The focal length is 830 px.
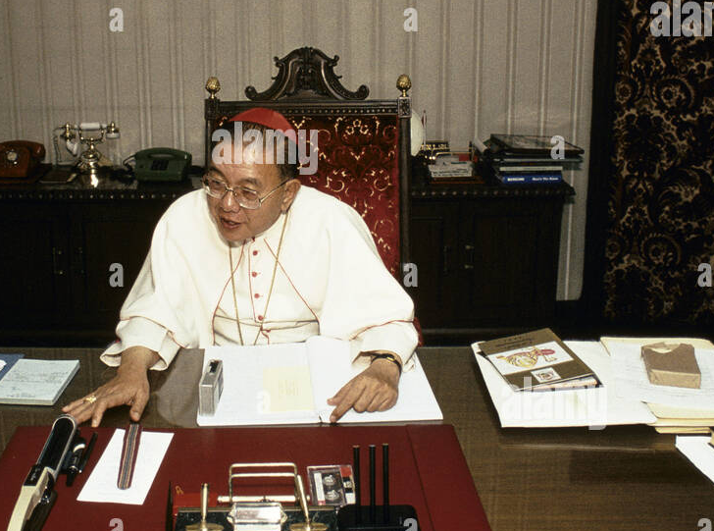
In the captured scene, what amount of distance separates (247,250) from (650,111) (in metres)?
2.54

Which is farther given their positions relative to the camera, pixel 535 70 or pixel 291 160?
pixel 535 70

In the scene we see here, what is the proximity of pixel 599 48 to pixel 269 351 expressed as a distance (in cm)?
277

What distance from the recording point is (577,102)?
405 centimetres

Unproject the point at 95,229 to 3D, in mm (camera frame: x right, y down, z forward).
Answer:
(-1142, -156, 3547)

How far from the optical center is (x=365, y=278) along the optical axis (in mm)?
2129

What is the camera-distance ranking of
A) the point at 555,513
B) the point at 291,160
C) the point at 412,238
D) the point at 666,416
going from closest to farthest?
1. the point at 555,513
2. the point at 666,416
3. the point at 291,160
4. the point at 412,238

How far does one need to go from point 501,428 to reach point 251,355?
0.55 meters

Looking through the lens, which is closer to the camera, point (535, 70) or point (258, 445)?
point (258, 445)

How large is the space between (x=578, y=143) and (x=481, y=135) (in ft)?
1.53

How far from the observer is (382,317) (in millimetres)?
1990

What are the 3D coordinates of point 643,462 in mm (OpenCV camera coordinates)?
(477, 328, 1500)

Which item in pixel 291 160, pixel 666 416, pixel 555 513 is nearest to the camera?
pixel 555 513

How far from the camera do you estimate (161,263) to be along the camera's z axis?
7.02ft

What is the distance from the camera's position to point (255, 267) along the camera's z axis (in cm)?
228

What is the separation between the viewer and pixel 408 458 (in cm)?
146

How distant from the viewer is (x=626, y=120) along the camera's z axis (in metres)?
4.06

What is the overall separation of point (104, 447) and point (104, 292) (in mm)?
2254

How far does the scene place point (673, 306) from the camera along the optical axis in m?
4.32

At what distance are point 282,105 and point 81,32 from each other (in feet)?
5.53

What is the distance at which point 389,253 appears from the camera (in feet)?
8.36

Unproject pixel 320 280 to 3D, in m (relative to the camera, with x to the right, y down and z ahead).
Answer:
(-0.10, 0.04, 2.30)

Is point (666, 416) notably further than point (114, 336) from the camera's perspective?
No
